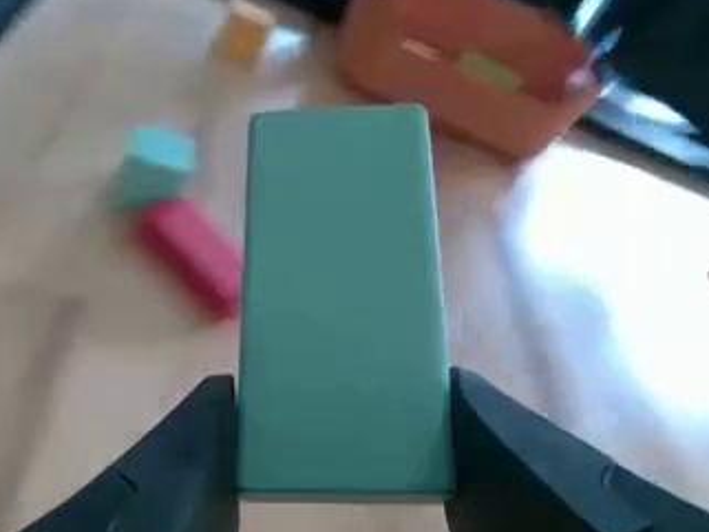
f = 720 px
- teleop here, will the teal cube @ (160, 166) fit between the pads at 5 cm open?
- yes
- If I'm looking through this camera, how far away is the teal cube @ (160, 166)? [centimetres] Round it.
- 32 cm
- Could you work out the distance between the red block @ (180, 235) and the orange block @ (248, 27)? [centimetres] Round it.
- 24 cm
